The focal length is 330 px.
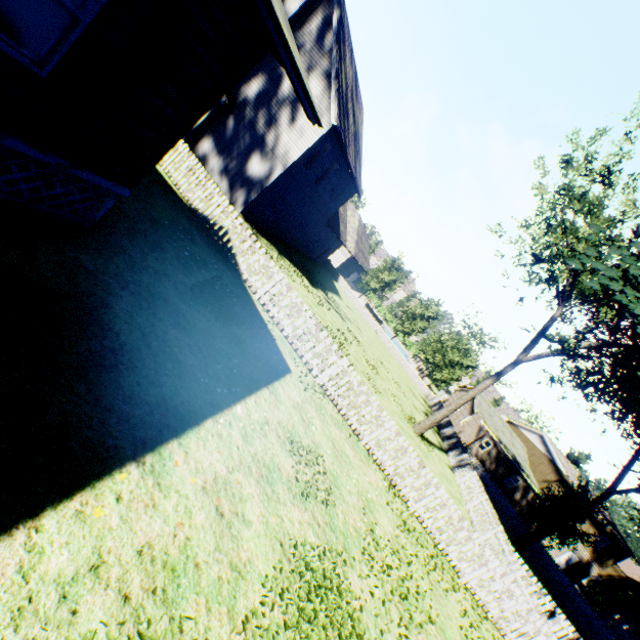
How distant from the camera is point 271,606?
4192 mm

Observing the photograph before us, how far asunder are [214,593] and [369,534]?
4635 mm

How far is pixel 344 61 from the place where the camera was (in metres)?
18.1

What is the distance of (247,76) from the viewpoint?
1806 centimetres

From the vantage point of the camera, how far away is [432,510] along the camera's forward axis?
10171 mm

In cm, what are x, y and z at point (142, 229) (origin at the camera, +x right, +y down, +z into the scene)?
(-427, -218, 788)

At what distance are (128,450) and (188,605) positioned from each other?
178 centimetres

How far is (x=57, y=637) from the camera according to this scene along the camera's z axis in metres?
2.54

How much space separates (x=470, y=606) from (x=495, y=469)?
34898 millimetres

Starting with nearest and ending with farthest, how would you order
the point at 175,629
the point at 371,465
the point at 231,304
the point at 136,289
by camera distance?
the point at 175,629, the point at 136,289, the point at 231,304, the point at 371,465

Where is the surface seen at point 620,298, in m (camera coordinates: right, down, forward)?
(11.01, -0.80, 12.00)

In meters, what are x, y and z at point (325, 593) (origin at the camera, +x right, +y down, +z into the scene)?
(0.07, 4.19, 5.06)

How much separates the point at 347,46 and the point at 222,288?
18192mm

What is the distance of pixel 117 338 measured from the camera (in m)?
4.99

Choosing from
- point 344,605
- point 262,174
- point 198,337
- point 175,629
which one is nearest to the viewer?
point 175,629

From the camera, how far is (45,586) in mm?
2661

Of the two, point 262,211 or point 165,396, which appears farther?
point 262,211

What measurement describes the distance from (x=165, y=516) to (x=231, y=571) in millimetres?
1112

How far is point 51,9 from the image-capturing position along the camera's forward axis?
6.17m

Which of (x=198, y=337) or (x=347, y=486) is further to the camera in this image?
(x=347, y=486)

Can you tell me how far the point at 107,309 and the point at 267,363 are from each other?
4.31m

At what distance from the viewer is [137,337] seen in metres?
5.36

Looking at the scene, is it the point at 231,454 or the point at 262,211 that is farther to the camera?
the point at 262,211
